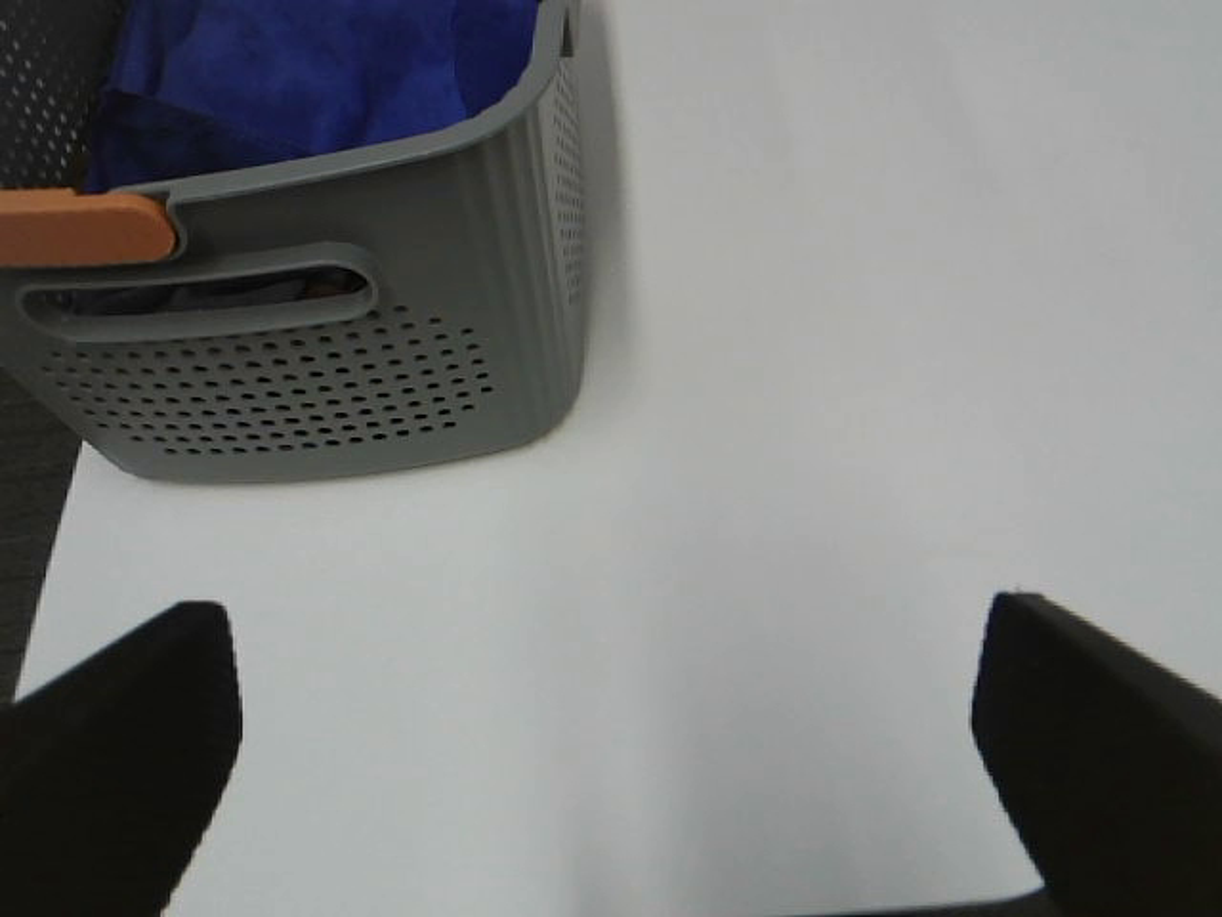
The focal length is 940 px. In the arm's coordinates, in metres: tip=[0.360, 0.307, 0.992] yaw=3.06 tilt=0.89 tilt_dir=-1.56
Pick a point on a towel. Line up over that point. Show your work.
Towel: pixel (308, 65)
Spot straight below the gripper: (672, 860)
Error right in the image ≈ -0.164 m
Error up in the image ≈ 0.349 m
Image right, in the arm's axes = (cos(yaw), sin(yaw)) = (cos(3.06), sin(3.06)) = (-0.997, 0.082)
Image up, in the arm's axes = (-sin(yaw), cos(yaw)) = (-0.082, -0.997)
Move = error right × image right + error up × image up = -0.164 × (-0.997, 0.082) + 0.349 × (-0.082, -0.997) = (0.135, -0.361) m
Target = tip + move = (0.360, 0.307) + (0.135, -0.361) = (0.495, -0.054) m
Distance to move = √(0.135² + (-0.361)²) = 0.385 m
Lined up already (within 0.02 m)? 0.385 ≥ 0.02, so no
